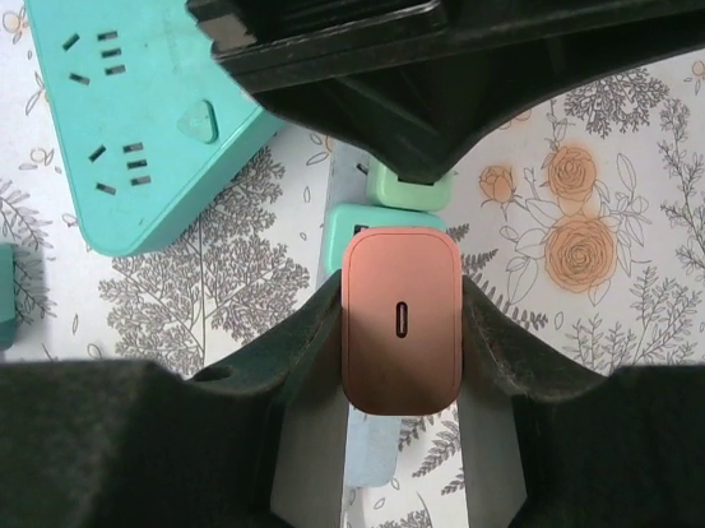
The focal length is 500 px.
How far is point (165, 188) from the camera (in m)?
0.191
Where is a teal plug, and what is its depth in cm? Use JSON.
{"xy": [7, 256], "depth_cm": 20.9}
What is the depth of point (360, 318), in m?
0.113
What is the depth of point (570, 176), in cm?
25.5
